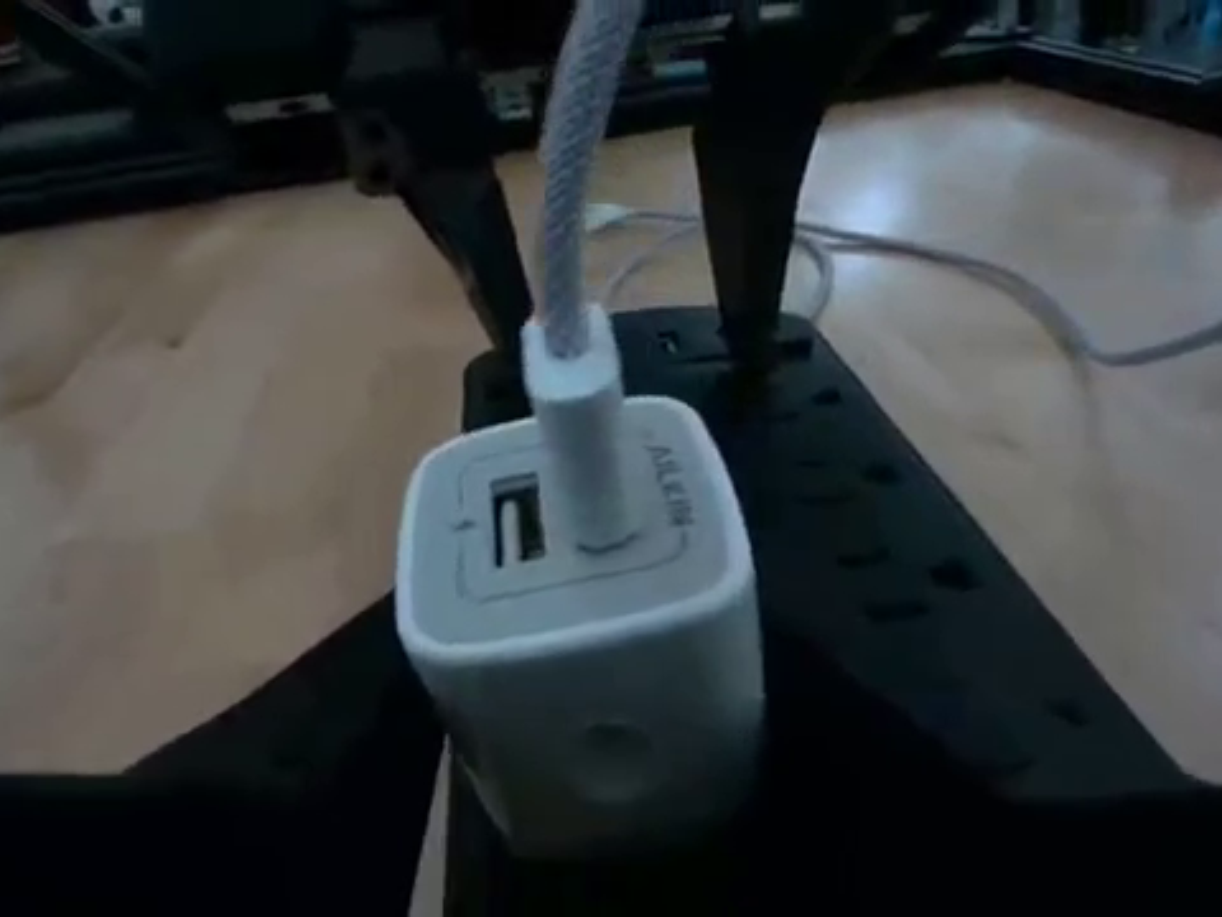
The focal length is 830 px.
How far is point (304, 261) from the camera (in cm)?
40.8
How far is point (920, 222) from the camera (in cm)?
34.6
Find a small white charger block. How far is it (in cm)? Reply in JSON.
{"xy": [586, 653], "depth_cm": 7.0}
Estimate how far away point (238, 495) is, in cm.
24.0
